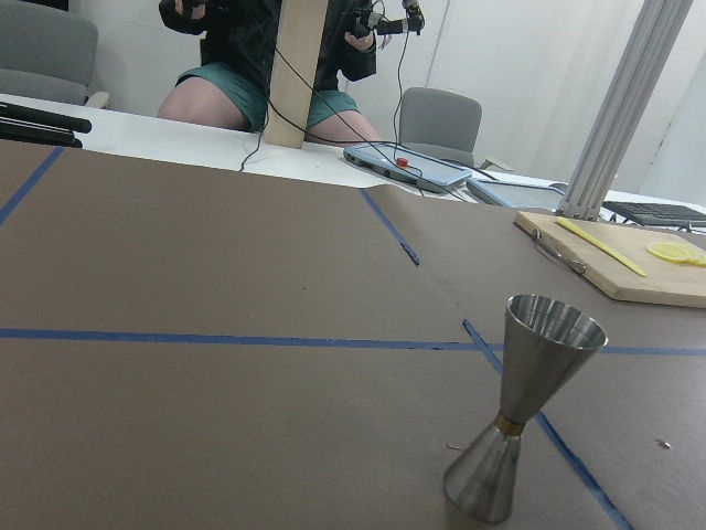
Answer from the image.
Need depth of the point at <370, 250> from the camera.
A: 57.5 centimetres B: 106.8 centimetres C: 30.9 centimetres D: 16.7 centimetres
A
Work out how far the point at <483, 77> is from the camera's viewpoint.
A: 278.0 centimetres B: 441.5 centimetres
A
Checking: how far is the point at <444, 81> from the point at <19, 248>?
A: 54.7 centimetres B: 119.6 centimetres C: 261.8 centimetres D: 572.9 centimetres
C
